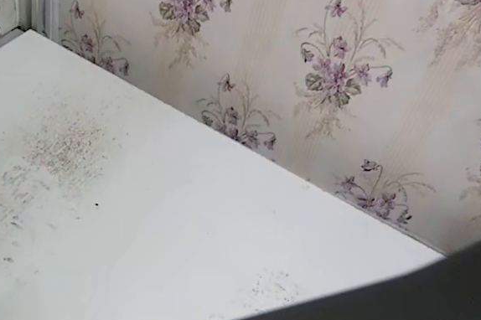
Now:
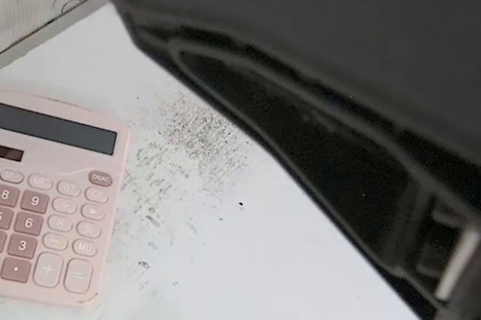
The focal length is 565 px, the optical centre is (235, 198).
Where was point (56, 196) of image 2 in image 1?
out of view
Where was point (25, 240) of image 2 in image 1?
out of view
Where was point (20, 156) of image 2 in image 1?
out of view
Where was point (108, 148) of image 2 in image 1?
out of view
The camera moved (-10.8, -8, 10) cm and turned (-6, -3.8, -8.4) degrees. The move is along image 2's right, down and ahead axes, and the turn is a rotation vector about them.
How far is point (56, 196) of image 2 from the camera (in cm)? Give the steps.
In image 1: out of view, so can't triangulate
Depth ≈ 43.0 cm
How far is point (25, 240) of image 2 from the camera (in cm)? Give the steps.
In image 1: out of view, so can't triangulate
Depth ≈ 40.8 cm
